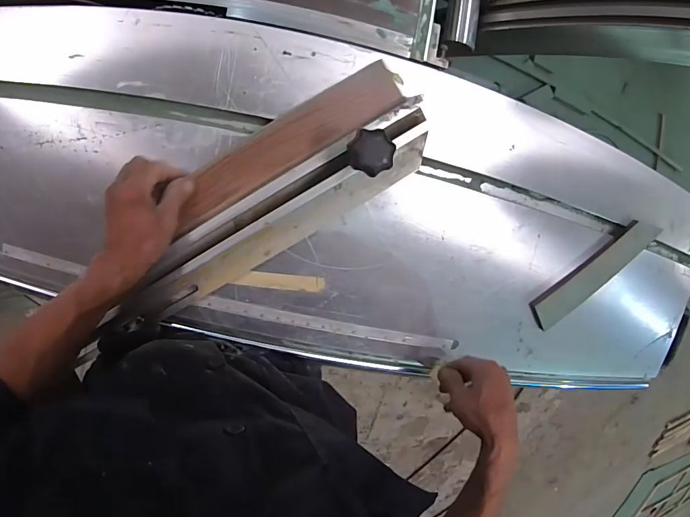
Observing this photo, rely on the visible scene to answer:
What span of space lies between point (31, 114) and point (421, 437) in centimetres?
187.0

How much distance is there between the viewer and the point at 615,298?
590 mm

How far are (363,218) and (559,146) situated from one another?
31.0cm

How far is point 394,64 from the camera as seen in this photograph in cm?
45.8

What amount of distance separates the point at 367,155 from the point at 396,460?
1767 mm

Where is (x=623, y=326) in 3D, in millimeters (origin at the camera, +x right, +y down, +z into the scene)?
(516, 128, 627)

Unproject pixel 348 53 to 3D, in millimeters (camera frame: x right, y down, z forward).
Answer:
(12, -239, 449)

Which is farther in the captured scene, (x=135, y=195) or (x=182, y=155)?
(x=182, y=155)

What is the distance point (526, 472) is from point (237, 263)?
223.1cm

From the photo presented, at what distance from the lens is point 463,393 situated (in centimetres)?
47.7

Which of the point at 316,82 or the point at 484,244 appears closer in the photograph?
the point at 316,82

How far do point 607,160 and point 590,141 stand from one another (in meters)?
0.051

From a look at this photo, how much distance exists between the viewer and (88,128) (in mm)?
419

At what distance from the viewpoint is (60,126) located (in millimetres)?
410

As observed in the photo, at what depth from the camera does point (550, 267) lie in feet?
1.889

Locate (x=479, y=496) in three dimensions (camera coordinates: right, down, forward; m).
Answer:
(0.170, 0.278, 0.416)

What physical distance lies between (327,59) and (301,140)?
0.105m

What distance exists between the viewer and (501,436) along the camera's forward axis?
43.2 centimetres

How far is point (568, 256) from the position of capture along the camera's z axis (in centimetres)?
58.3

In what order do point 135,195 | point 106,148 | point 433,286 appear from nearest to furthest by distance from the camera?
point 135,195, point 106,148, point 433,286

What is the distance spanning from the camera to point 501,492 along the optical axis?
0.417m

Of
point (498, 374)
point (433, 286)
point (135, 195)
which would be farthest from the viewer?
point (433, 286)

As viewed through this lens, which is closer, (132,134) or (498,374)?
(132,134)
